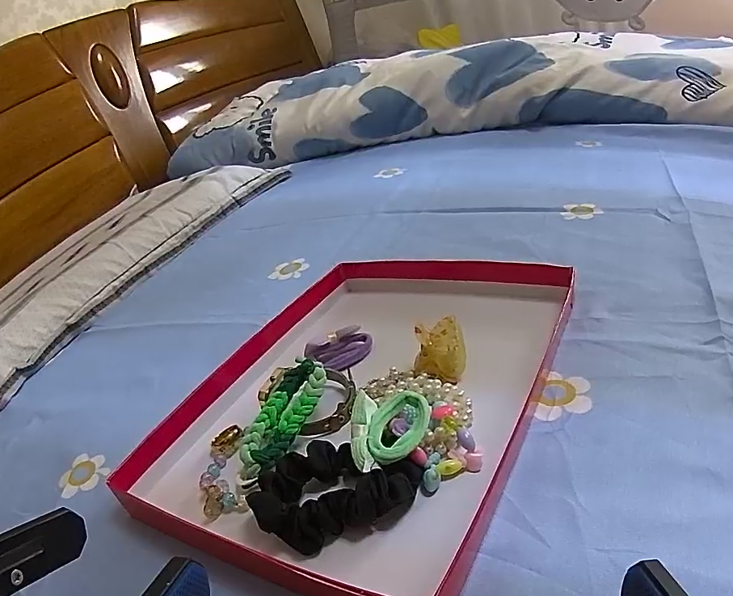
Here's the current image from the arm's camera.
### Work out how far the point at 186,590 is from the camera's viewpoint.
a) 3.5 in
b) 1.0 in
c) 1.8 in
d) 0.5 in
a

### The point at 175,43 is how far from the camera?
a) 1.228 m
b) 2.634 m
a

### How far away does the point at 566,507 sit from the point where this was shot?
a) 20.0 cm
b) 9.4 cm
a

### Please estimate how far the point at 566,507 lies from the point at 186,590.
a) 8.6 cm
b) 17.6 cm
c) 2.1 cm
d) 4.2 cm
b

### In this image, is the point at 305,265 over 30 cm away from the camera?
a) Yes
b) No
a

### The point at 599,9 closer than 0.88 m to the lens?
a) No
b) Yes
a

